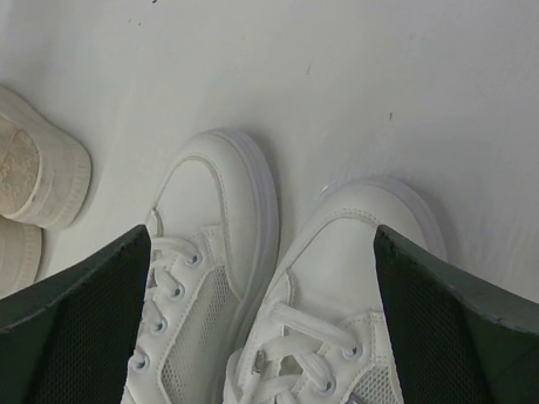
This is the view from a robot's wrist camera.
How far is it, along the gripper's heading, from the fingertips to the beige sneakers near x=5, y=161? 14.9 cm.
